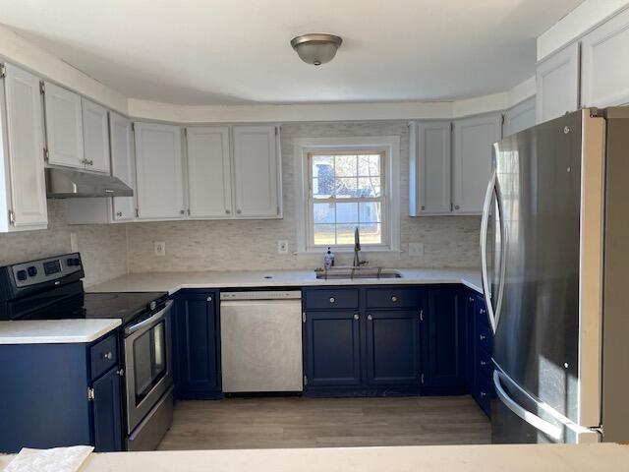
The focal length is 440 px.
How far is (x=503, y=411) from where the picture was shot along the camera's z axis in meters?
2.04

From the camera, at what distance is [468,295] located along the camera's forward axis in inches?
125

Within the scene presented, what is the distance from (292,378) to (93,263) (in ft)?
5.67

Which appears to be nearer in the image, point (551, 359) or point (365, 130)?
point (551, 359)

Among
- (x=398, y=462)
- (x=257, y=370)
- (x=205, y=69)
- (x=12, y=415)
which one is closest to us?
(x=398, y=462)

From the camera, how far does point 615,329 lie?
1494 mm

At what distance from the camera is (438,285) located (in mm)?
3281

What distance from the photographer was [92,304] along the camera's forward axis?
2.60 m

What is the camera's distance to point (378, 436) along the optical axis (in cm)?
280

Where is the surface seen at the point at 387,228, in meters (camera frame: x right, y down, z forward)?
(0.65, -0.07, 3.90)

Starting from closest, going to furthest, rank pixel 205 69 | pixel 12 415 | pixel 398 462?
pixel 398 462 < pixel 12 415 < pixel 205 69

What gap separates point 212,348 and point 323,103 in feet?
7.03

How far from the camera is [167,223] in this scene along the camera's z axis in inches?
151

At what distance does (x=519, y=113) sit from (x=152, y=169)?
275 cm

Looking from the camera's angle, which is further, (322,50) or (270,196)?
(270,196)

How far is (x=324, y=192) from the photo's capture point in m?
3.91

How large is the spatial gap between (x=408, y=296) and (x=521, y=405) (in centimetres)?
148

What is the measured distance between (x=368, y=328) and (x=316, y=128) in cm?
175

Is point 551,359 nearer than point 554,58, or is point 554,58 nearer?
point 551,359

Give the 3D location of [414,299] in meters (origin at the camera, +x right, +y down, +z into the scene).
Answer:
(0.75, 0.48, 3.29)

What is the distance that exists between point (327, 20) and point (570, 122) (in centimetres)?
113

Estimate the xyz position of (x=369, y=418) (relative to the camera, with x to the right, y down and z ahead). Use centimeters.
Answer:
(38, 126, 304)

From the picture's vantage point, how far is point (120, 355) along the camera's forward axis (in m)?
2.28
